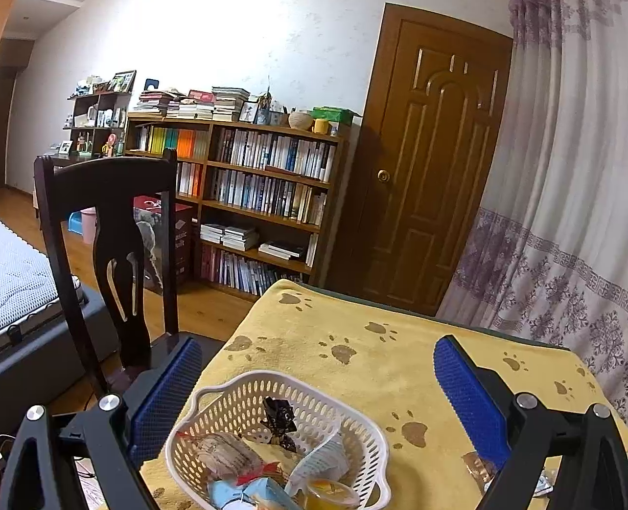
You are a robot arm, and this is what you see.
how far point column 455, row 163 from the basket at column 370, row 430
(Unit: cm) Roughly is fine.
173 cm
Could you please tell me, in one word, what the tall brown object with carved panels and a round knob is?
Door
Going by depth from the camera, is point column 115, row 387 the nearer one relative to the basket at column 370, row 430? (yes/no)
no
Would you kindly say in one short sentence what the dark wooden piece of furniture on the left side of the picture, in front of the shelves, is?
It is a chair.
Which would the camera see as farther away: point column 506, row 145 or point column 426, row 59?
point column 426, row 59
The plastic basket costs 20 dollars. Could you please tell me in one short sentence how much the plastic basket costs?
The plastic basket costs 20 dollars.
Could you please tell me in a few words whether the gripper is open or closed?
It is open.
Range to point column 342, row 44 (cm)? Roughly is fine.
155 cm
